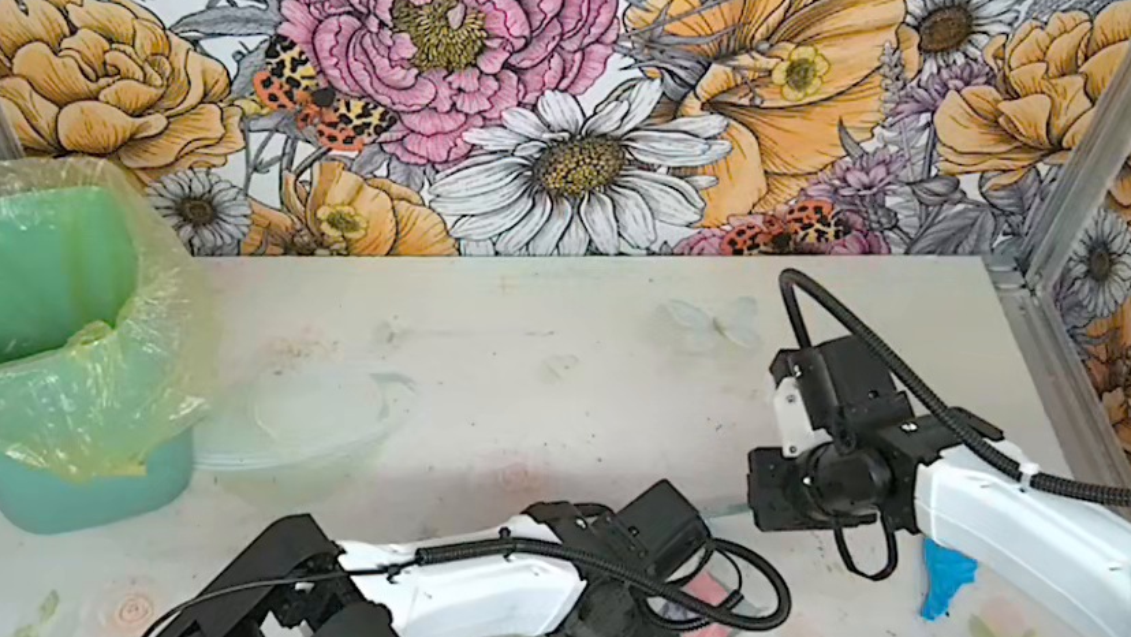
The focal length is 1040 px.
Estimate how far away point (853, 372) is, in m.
0.727
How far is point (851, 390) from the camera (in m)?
0.725
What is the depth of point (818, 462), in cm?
77.7
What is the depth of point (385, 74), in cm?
106.6
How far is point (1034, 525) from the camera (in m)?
0.565
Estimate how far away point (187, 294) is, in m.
0.847
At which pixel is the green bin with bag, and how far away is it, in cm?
(51, 319), 100.0 cm
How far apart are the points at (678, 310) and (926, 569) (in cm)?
38.6
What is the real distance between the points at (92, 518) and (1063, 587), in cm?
83.2
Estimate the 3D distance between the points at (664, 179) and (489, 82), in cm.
23.5
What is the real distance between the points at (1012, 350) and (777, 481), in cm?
49.5
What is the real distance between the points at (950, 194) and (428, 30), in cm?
63.5
